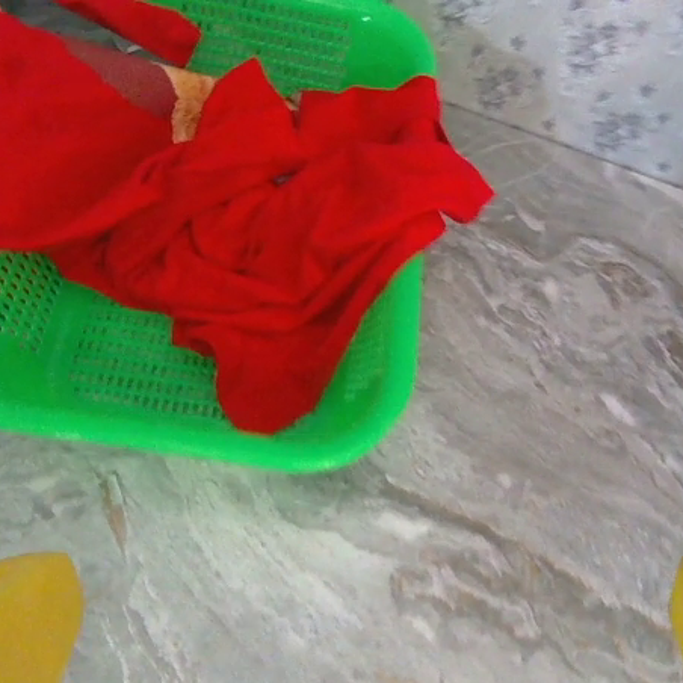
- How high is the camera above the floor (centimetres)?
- Approx. 39.8 centimeters.
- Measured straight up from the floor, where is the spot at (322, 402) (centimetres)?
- Approx. 1.7 centimeters.
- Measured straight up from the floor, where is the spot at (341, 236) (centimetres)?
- Approx. 9.0 centimeters.
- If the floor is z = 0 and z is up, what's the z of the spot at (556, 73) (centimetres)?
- Approx. 6.4 centimeters.
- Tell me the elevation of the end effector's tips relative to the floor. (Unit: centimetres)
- Approx. 30.1 centimeters.
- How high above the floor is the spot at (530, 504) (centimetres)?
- Approx. 0.0 centimeters.
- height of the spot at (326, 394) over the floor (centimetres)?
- Approx. 1.9 centimeters.
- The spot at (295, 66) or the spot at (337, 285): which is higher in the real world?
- The spot at (337, 285).
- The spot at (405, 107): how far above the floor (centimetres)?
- Approx. 9.3 centimeters.
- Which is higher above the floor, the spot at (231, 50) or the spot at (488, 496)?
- The spot at (231, 50).
